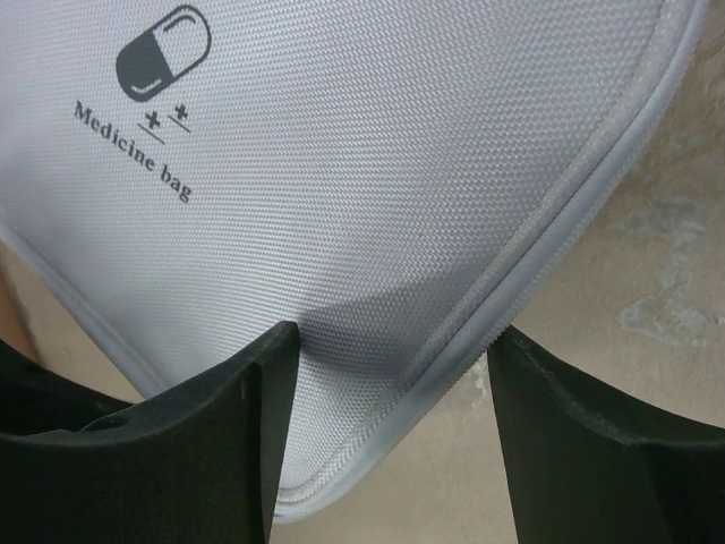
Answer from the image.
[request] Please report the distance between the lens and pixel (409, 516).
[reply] That's 0.268 m.
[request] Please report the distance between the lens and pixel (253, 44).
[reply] That's 0.143 m.
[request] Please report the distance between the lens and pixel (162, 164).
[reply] That's 0.169 m.
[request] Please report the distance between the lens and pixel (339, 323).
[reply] That's 0.142 m.
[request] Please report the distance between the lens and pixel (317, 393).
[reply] That's 0.153 m.
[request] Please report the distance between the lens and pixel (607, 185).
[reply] That's 0.103 m.
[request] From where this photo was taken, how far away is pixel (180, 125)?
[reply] 0.161 m from the camera.
